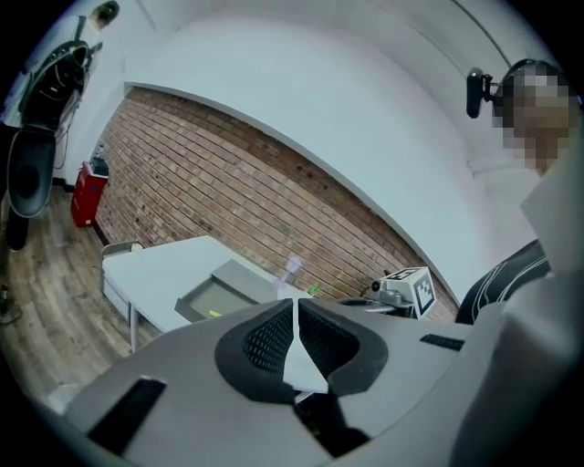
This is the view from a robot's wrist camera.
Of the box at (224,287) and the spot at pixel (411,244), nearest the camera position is the box at (224,287).
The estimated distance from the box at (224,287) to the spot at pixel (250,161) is 26.6 inches.
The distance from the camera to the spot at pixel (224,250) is 27.6 inches.
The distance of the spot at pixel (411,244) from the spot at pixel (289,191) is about 37.0 inches.
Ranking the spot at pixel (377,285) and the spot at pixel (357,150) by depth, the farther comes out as the spot at pixel (357,150).
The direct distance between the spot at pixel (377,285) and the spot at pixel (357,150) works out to 28.9 inches.
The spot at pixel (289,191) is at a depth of 30.2 inches.
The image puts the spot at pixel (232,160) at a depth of 28.1 inches.
